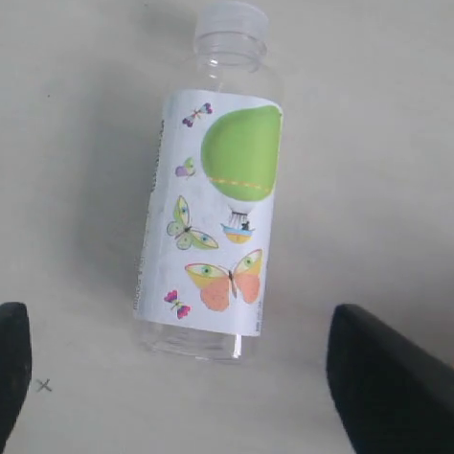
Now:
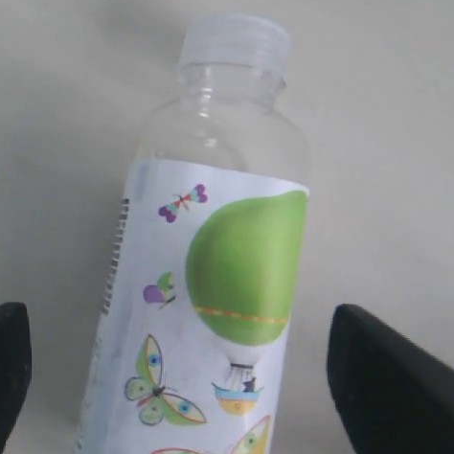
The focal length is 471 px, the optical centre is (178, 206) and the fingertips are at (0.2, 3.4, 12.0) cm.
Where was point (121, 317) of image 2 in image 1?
[162, 188]
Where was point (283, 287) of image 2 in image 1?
[266, 167]
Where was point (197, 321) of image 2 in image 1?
[209, 185]
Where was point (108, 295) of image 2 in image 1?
[154, 180]
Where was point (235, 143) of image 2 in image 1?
[230, 79]
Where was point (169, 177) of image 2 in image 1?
[187, 100]
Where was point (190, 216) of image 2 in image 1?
[201, 122]
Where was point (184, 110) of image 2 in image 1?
[197, 63]
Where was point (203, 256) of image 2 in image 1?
[211, 146]
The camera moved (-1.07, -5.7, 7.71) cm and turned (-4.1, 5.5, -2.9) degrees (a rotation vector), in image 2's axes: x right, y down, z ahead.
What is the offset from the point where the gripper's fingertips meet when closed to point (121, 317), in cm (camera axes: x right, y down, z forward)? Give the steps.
In image 1: (162, 188)
Lens distortion: small
Without the rotation = (162, 188) rotated by (4.1, -5.5, 2.9) degrees = (118, 152)
Parallax in y = 152 - 317 = -165 px
Pixels from centre = 152 - 206 = -54 px
Depth = (focal length * move down - pixels from centre * move ahead) / parallax = (471 * (-5.7) - (-54) * 7.71) / (-165) = (-2684.7 - (-416.34)) / (-165) = -2268.36 / (-165) = 13.7 cm
Right of the camera = (x - centre x) * depth / focal length = (121 - 178) * 13.7 / 471 = -1.7 cm
Down from the camera = (y - centre y) * depth / focal length = (317 - 206) * 13.7 / 471 = 3.2 cm
Offset = (right, down, depth) - fingertips = (-1.7, 3.2, 13.7) - (0.2, 3.4, 12.0) = (-1.9, -0.2, 1.7) cm
Between the fingers? no
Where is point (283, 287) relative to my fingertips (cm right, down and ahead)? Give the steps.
In image 1: (266, 167)
Lens distortion: small
Without the rotation = (266, 167) rotated by (4.1, -5.5, 2.9) degrees = (223, 137)
Parallax in y = 137 - 287 = -150 px
Pixels from centre = 137 - 206 = -69 px
Depth = (focal length * move down - pixels from centre * move ahead) / parallax = (471 * (-5.7) - (-69) * 7.71) / (-150) = (-2684.7 - (-531.99)) / (-150) = -2152.71 / (-150) = 14.4 cm
Right of the camera = (x - centre x) * depth / focal length = (283 - 178) * 14.4 / 471 = 3.2 cm
Down from the camera = (y - centre y) * depth / focal length = (287 - 206) * 14.4 / 471 = 2.5 cm
Offset = (right, down, depth) - fingertips = (3.2, 2.5, 14.4) - (0.2, 3.4, 12.0) = (3.0, -0.9, 2.4) cm
Between the fingers? no
